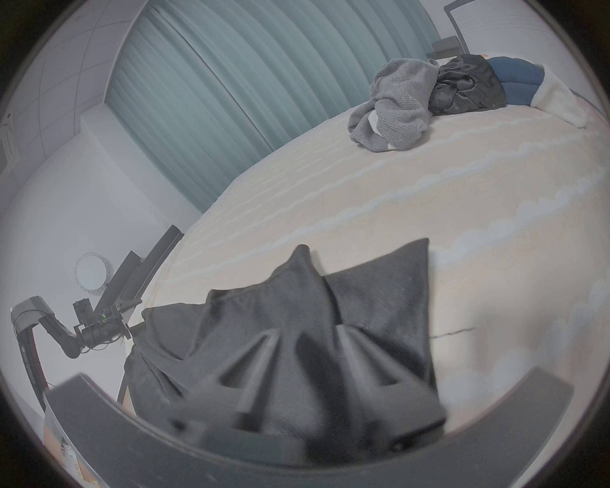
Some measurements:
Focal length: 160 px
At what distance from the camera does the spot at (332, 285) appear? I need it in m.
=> 0.13 m
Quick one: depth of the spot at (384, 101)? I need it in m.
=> 0.18 m
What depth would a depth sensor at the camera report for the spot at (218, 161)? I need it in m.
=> 1.59 m
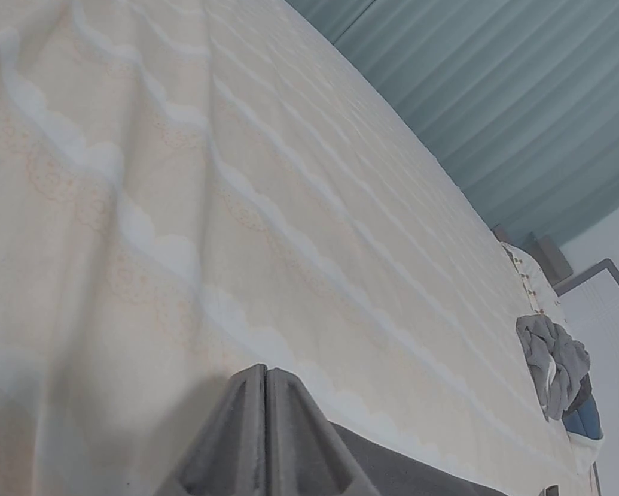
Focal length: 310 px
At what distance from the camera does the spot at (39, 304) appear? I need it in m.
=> 0.07 m
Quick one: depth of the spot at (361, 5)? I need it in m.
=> 1.14 m
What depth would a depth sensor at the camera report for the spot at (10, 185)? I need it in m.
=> 0.08 m
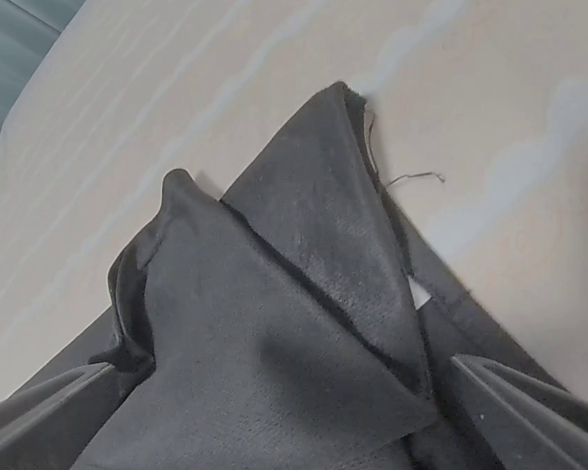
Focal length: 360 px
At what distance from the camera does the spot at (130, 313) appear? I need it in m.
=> 0.18 m
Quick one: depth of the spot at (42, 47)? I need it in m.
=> 1.21 m
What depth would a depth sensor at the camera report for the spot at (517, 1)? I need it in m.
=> 0.11 m
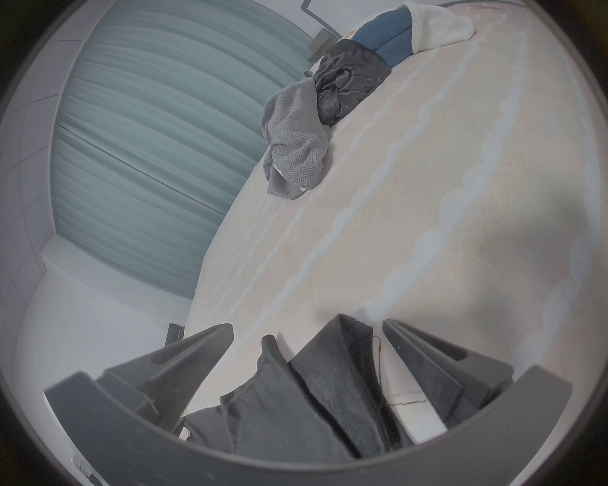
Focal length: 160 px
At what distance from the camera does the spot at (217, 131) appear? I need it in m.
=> 1.05 m
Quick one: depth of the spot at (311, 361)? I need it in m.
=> 0.10 m
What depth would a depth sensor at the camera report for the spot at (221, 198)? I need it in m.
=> 1.39 m
